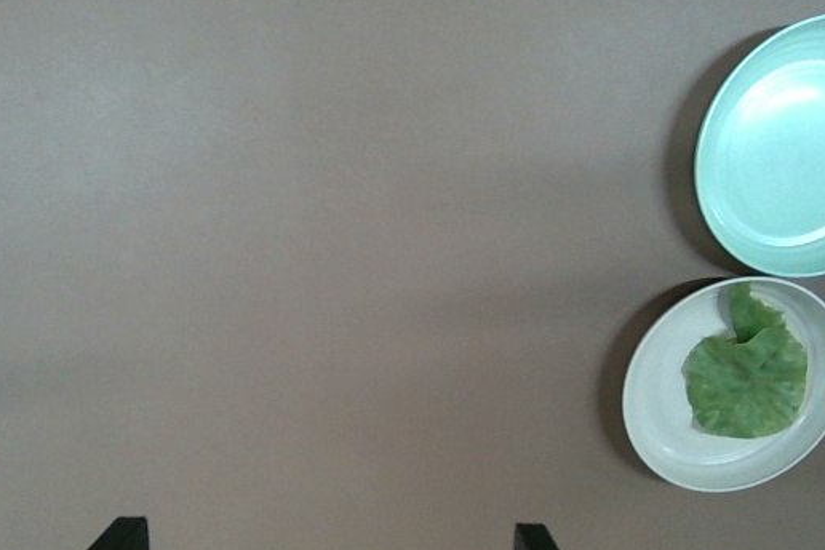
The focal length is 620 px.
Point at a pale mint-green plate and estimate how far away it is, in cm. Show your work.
Position in the image: (787, 147)
Edges: (786, 29), (786, 275)
Apparent size = 275 - 29 = 246 px
Actual size: about 18.9 cm
Depth = focal length * actual size / apparent size = 620 * 18.9 / 246 = 47.6 cm
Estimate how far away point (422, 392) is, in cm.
54.0
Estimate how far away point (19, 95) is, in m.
0.462
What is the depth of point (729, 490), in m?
0.554
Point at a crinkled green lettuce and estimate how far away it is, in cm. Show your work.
Position in the image: (744, 379)
Edges: (712, 434), (782, 321)
Apparent size = sqrt((782 - 712)^2 + (434 - 321)^2) = 133 px
Actual size: about 11.5 cm
Depth = focal length * actual size / apparent size = 620 * 11.5 / 133 = 53.6 cm
